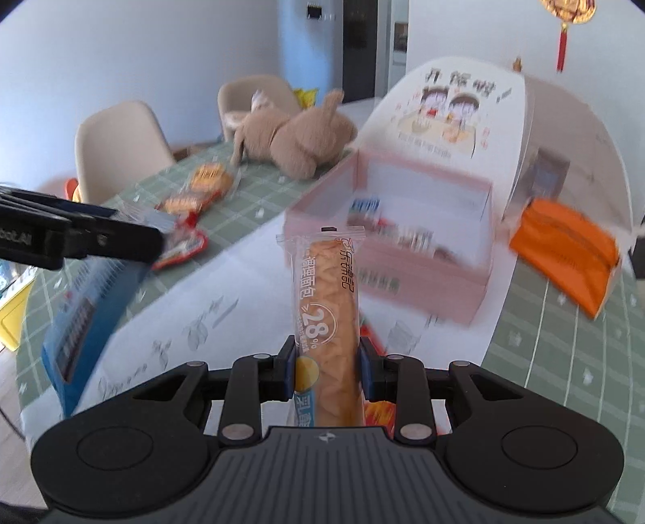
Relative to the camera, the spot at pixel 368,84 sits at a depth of 349.7cm.
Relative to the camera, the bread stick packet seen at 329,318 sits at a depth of 12.7cm.
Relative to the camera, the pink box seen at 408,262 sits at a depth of 24.5cm.
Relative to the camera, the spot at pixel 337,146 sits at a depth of 44.5cm.
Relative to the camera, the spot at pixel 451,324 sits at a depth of 25.9cm.
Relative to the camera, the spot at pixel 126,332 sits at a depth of 25.3cm.
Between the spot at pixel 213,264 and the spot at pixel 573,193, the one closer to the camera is the spot at pixel 213,264.
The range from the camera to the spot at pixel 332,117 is 42.1cm.
